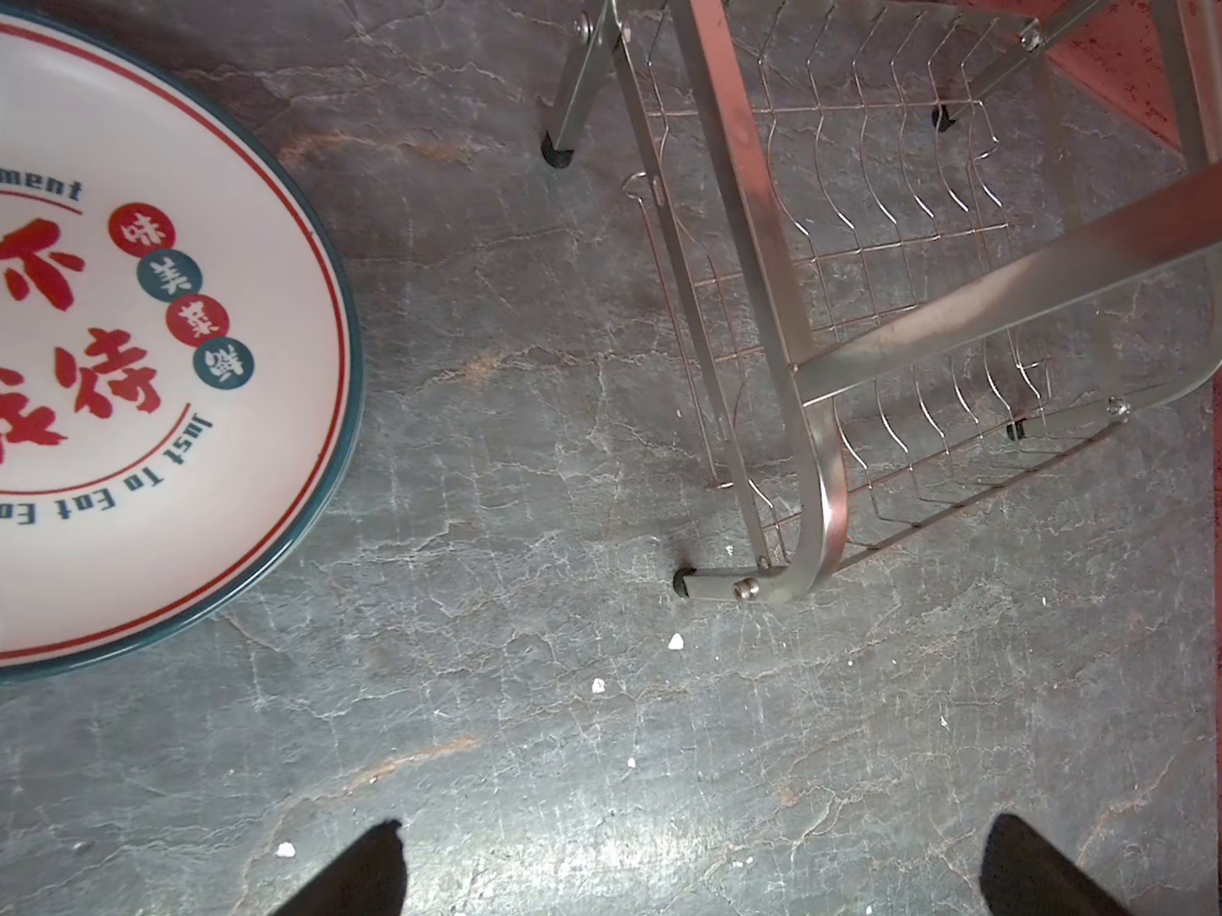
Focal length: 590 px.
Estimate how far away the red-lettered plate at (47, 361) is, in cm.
18.5
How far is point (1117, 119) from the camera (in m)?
0.561
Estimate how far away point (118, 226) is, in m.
0.208
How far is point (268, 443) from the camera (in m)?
0.219
